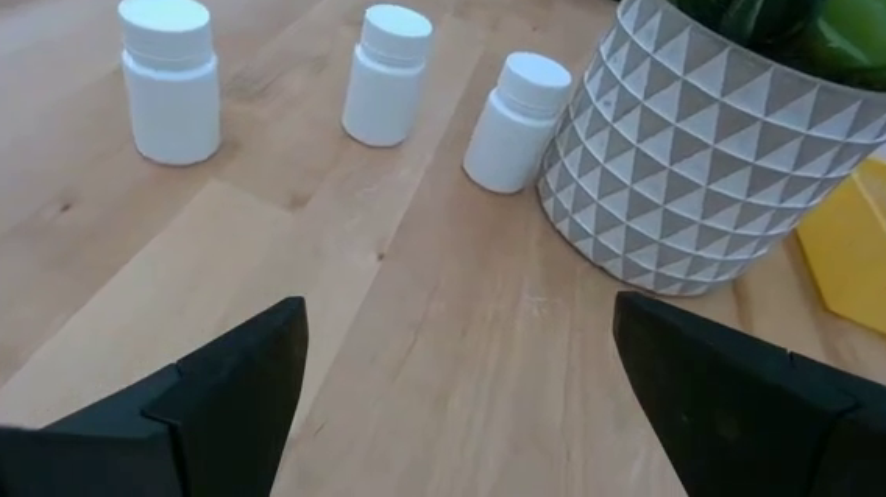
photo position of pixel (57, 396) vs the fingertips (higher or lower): Lower.
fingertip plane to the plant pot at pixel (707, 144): 111 mm.
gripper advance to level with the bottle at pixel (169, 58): 124 mm.
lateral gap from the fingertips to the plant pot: 112 mm to the right.
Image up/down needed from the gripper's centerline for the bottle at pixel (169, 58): Up.
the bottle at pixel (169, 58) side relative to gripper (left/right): Left.
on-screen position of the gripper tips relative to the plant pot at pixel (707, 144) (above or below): Below.
